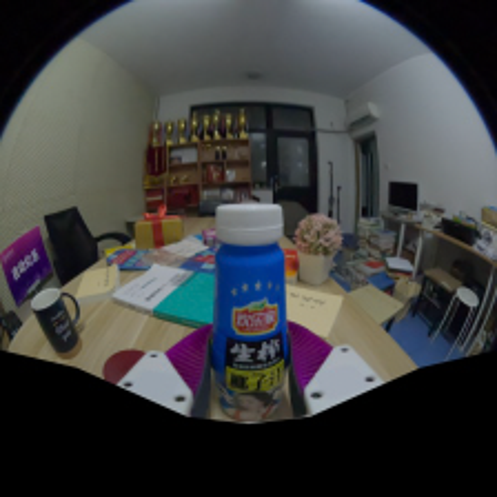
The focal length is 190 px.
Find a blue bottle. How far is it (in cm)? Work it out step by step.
Location: (249, 349)
Endpoints: (214, 312), (285, 312)
Span in the image = 285 − 214 = 71 px
Real span ≈ 3.8 cm
Distance = focal length × real span ÷ span in the image = 190 × 3.8 ÷ 71 = 10.2 cm
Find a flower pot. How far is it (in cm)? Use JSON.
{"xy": [313, 269], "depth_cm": 45.0}
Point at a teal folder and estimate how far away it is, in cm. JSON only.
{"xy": [191, 305], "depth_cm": 35.2}
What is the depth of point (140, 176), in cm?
264.0
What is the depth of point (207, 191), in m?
3.083
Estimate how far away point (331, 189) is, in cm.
341.8
